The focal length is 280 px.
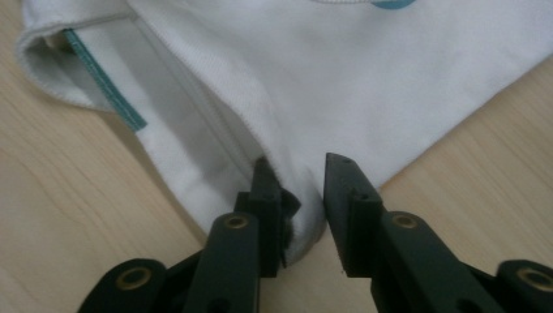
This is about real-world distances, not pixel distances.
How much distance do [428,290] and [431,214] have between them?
129mm

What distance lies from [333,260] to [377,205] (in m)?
0.09

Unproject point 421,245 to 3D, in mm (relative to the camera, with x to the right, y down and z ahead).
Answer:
(32, 19, 61)

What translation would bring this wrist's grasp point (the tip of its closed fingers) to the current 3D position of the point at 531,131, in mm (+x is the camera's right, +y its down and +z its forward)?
(168, -24, 82)

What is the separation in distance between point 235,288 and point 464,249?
0.16 metres

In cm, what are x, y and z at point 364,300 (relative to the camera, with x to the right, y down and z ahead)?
(4.7, 7.6, 14.9)

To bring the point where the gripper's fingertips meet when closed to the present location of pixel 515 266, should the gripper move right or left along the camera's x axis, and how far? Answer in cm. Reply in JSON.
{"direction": "right", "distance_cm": 4.1}

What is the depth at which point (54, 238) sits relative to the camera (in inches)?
4.98

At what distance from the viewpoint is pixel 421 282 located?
0.167ft

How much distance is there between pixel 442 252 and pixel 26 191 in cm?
16.4

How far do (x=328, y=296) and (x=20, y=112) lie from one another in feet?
0.58

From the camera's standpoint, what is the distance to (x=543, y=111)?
203 mm

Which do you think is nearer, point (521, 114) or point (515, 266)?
point (515, 266)

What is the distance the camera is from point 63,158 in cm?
13.5

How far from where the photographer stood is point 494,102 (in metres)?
0.19

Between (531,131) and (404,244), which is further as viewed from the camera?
(531,131)

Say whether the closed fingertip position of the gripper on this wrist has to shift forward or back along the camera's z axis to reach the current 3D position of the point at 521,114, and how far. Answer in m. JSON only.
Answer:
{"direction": "forward", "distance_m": 0.084}

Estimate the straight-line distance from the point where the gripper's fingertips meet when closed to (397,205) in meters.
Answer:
0.08

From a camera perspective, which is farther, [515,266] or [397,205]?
[397,205]

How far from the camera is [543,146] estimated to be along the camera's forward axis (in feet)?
0.63

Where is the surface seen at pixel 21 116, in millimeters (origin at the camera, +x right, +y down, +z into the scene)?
(-122, -19, 135)

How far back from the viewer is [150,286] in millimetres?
55

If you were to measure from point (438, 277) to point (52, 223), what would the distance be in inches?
5.98

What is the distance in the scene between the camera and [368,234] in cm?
7.4

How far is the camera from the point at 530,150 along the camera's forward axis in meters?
0.19
